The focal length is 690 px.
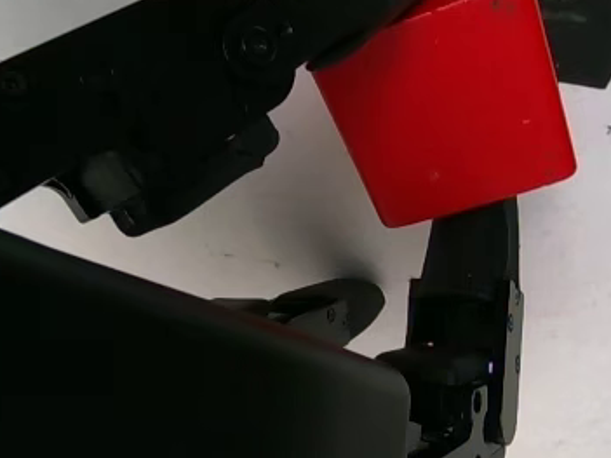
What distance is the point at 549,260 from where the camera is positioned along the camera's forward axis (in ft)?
0.759

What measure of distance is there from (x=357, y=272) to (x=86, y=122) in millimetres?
164

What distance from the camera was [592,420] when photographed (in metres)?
0.286

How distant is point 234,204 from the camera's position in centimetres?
22.0

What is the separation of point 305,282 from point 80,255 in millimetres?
75

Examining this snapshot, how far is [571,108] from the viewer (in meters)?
0.195

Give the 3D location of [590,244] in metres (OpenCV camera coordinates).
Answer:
(0.097, 0.005, 0.227)

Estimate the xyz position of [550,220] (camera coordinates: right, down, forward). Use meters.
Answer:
(0.081, -0.003, 0.220)

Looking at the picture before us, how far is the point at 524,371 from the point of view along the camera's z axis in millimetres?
267

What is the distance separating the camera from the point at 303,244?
0.754 feet

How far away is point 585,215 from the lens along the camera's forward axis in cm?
21.9

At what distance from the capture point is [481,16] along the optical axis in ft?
0.382

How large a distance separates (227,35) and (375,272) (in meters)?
0.157

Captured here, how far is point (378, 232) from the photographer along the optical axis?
22.6 cm

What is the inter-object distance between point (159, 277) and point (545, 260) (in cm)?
13.3

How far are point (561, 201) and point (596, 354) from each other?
3.13 inches

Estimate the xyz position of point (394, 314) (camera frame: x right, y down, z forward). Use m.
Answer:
(0.032, 0.031, 0.249)
